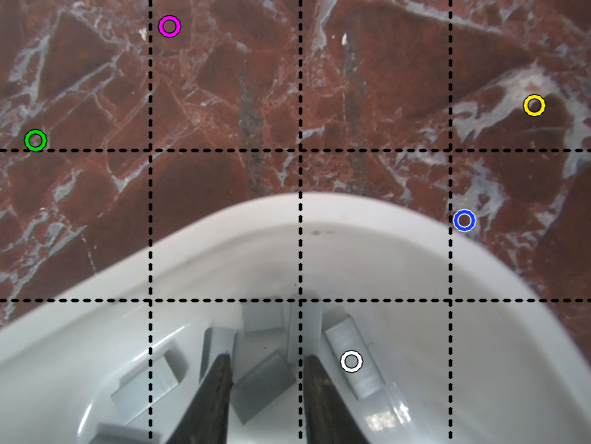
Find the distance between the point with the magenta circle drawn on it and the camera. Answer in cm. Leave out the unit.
12.2

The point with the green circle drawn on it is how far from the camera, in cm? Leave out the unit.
10.9

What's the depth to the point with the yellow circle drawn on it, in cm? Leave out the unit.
13.2

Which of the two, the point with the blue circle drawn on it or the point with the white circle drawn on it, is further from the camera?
point with the blue circle drawn on it

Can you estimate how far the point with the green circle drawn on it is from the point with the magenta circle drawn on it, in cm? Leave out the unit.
8.6

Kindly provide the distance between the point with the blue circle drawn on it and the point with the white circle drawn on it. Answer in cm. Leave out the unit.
7.7

